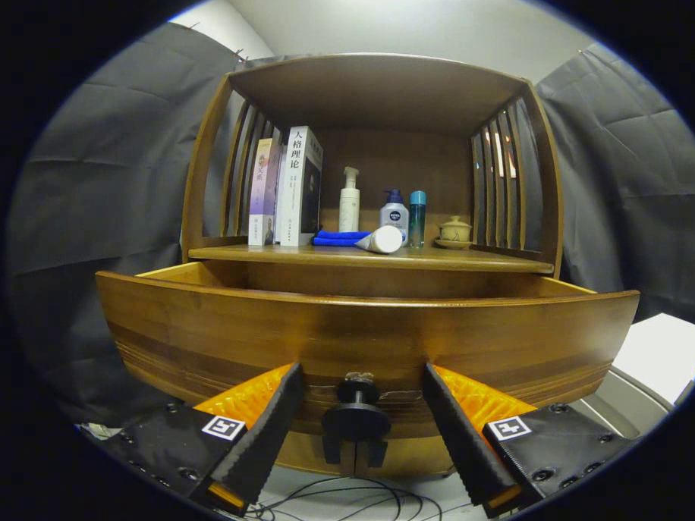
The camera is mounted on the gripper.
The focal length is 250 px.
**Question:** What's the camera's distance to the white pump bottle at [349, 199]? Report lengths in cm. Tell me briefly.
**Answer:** Around 52 centimeters.

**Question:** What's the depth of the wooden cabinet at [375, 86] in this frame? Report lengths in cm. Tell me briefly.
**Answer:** I'd say 38 centimeters.

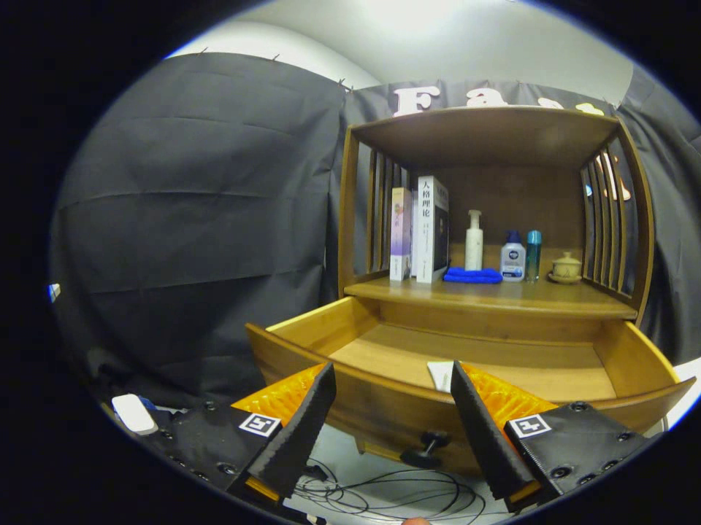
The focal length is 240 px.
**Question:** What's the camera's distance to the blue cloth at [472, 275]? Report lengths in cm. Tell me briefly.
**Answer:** Around 47 centimeters.

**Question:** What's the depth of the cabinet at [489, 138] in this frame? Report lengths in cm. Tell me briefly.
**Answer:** I'd say 40 centimeters.

